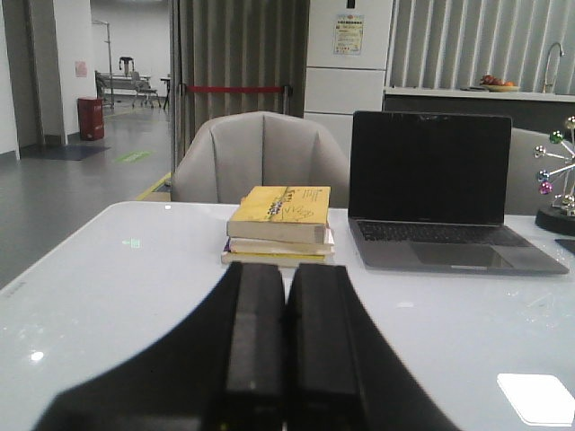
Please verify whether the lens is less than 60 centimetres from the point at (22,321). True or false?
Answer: true
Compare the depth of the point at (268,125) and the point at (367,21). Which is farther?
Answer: the point at (367,21)
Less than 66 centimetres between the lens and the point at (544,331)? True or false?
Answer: true
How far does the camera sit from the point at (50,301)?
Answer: 53.3 centimetres
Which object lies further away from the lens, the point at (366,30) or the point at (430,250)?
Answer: the point at (366,30)
